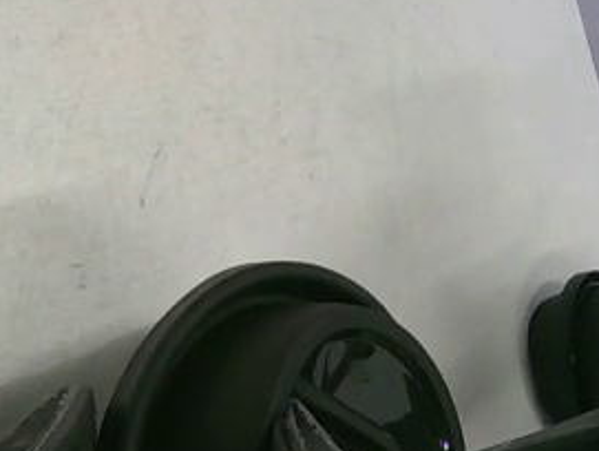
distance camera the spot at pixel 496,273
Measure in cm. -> 39.8 centimetres.
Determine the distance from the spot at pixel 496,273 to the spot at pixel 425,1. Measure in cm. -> 12.3 centimetres.
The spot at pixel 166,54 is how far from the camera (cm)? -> 27.7 centimetres.
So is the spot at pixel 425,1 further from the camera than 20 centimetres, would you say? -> Yes.
